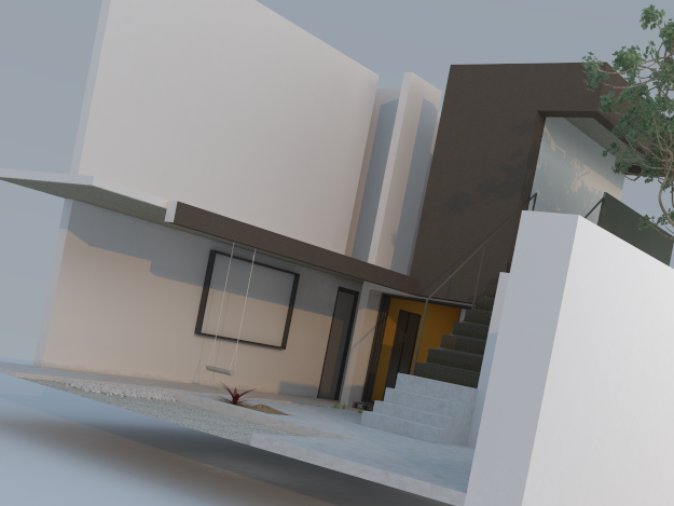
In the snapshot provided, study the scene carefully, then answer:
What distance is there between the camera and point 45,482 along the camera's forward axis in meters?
8.52

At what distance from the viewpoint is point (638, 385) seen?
27.6ft

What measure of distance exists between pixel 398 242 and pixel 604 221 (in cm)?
394

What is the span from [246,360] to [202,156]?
3304 mm

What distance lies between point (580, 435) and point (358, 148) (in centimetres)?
1019

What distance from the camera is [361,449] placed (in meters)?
9.03

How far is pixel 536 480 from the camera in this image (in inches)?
277

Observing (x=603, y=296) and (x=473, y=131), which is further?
(x=473, y=131)

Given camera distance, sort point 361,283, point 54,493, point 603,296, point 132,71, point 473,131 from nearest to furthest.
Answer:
point 603,296, point 54,493, point 132,71, point 473,131, point 361,283

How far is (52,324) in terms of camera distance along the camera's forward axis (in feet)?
41.4

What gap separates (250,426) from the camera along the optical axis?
10326 mm

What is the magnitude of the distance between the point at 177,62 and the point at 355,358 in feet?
18.4

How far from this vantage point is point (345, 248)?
17.0 metres

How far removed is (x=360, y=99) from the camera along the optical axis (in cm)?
1700

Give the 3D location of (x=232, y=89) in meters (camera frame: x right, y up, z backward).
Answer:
(-1.53, 2.40, -14.70)

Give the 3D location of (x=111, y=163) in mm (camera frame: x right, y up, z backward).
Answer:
(-2965, 1157, -13151)

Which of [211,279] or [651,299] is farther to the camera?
[211,279]

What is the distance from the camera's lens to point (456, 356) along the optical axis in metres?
12.7

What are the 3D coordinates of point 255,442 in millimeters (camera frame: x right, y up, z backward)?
(-752, -1725, -8633)

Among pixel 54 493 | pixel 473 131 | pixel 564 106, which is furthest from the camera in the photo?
pixel 473 131

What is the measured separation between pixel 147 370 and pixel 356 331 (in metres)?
3.95

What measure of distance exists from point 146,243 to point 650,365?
7619mm

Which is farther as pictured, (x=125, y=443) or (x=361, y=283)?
(x=361, y=283)
